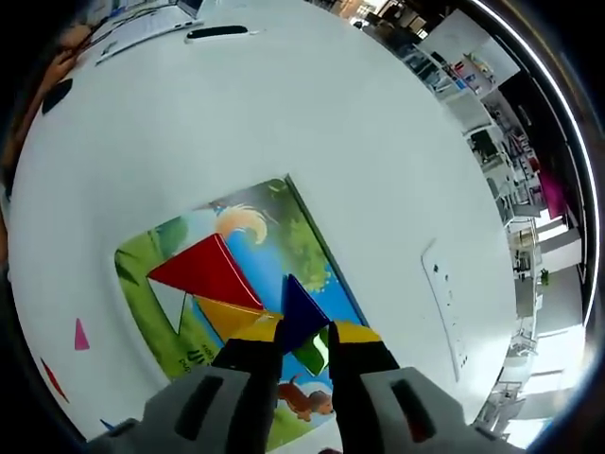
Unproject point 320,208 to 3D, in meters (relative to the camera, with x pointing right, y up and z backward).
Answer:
(0.015, 0.018, -0.186)

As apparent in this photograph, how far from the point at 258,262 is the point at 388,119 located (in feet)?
1.03

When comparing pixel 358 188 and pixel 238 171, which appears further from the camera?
pixel 358 188

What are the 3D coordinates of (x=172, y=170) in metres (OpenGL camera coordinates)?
(-0.117, 0.051, -0.143)

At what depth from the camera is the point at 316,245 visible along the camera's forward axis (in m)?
0.15

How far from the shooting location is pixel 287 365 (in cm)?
11.6

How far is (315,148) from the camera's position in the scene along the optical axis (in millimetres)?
205

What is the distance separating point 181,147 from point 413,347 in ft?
1.10

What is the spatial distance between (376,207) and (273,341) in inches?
7.12

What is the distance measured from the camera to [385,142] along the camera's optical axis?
0.851 ft

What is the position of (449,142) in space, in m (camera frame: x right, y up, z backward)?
(0.388, 0.231, -0.397)

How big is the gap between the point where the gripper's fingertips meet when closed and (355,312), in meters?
0.04

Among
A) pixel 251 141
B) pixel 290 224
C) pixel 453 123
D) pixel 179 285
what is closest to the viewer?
pixel 179 285

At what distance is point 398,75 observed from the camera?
424 mm

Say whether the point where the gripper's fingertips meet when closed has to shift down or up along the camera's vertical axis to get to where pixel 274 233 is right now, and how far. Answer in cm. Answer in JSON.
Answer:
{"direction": "up", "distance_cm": 5.2}

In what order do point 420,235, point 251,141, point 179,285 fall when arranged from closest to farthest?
point 179,285, point 251,141, point 420,235

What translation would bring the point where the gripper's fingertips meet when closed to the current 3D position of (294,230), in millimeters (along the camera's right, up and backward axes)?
(-19, 54, -19)

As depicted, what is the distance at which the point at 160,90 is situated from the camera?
0.503ft

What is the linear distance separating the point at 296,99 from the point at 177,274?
23.6 centimetres

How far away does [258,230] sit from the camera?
0.452ft

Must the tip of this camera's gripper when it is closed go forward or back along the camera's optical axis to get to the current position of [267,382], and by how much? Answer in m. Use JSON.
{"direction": "back", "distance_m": 0.071}

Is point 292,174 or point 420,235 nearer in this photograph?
point 292,174

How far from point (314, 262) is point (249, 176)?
94 mm

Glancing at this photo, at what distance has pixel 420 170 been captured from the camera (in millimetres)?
277

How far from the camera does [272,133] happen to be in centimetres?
19.0

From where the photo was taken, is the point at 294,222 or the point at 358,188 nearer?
the point at 294,222

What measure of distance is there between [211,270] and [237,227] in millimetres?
35
